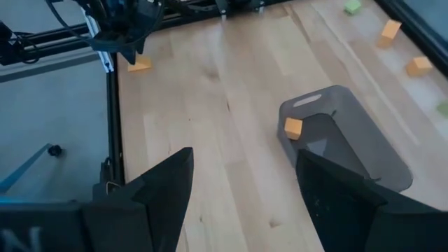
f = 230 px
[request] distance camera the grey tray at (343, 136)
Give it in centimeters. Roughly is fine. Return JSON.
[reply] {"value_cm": 45}
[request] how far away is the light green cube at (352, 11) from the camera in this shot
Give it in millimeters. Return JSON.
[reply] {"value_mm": 599}
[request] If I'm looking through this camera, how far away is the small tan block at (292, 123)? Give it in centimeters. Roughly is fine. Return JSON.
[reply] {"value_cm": 43}
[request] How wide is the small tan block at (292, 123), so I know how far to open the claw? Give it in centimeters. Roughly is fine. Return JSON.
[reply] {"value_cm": 3}
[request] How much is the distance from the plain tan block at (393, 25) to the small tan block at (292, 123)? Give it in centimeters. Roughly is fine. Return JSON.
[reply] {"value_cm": 37}
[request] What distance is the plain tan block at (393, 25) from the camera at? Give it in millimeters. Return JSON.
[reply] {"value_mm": 535}
